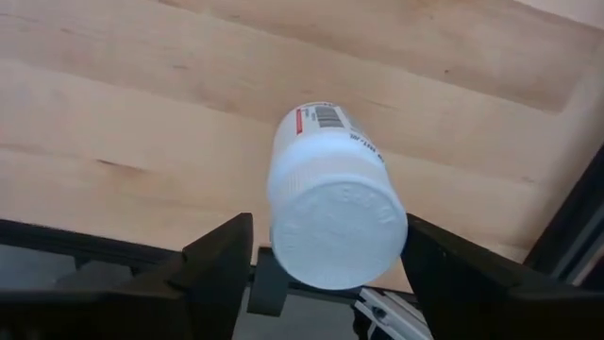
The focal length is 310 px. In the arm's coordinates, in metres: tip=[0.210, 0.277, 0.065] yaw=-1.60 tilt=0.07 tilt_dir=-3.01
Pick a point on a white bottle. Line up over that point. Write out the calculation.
White bottle: pixel (336, 212)
Spot straight below the gripper: (330, 224)
Error right in the picture ~ 0.000 m
Error up in the picture ~ 0.015 m
Picture right, in the arm's axes = (cos(yaw), sin(yaw)) = (cos(-1.60), sin(-1.60)) = (-0.029, -1.000)
Picture up, in the arm's axes = (-sin(yaw), cos(yaw)) = (1.000, -0.029)
Move = error right * picture right + error up * picture up = 0.000 * (-0.029, -1.000) + 0.015 * (1.000, -0.029) = (0.015, 0.000) m
Target = tip + move = (0.210, 0.277) + (0.015, 0.000) = (0.225, 0.277) m
Distance to move = sqrt(0.015**2 + 0.000**2) = 0.015 m
Lined up before moving (within 0.02 m)? 0.015 < 0.02, so yes
